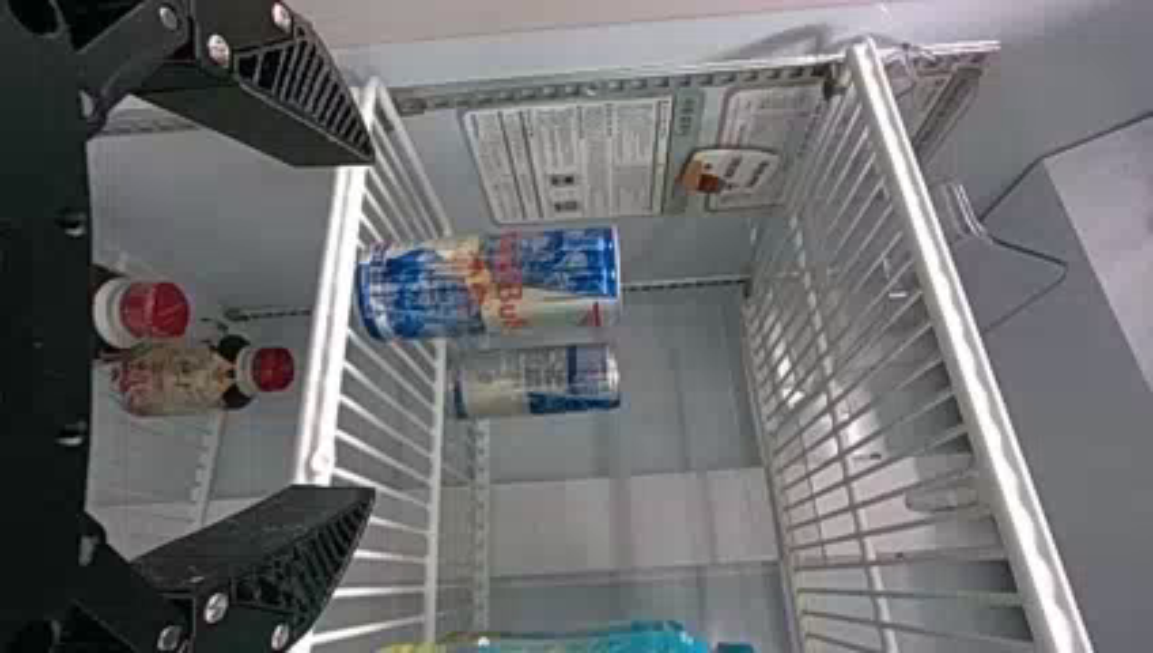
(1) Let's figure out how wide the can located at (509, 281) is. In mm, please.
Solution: 49 mm
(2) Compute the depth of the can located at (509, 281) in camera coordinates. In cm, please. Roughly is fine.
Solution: 29 cm
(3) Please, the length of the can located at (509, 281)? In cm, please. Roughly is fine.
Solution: 13 cm
